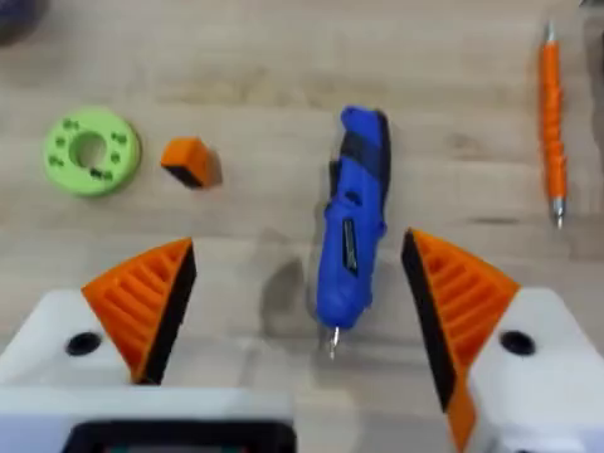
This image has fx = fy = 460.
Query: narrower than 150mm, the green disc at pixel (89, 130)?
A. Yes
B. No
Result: A. Yes
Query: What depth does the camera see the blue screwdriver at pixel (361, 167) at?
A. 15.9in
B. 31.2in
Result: A. 15.9in
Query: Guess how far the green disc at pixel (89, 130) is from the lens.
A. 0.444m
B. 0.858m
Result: A. 0.444m
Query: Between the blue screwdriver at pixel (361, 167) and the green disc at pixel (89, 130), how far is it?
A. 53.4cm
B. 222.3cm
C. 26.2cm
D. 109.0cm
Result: C. 26.2cm
